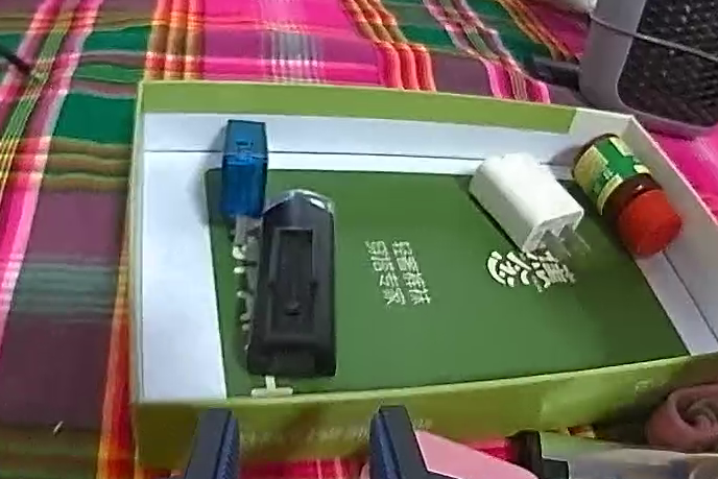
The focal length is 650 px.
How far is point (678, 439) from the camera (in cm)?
18.4
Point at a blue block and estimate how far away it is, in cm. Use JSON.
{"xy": [243, 166], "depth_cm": 20.8}
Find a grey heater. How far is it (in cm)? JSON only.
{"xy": [676, 41], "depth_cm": 30.9}
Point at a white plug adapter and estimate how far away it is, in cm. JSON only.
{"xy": [526, 199], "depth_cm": 24.8}
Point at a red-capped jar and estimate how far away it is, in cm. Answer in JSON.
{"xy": [625, 194], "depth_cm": 25.8}
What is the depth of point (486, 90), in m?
0.353
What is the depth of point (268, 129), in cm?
26.5
